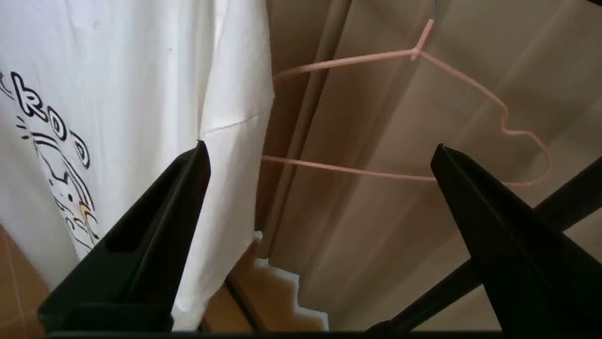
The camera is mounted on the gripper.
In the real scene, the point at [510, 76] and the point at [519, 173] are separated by 159 millimetres, point to point.
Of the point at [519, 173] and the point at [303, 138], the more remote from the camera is the point at [303, 138].
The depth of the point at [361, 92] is 640 millimetres.
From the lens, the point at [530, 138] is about 455 millimetres away.
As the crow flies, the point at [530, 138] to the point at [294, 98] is 551 millimetres.
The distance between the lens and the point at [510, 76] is 434 millimetres.
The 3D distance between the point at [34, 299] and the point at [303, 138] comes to 992 millimetres.
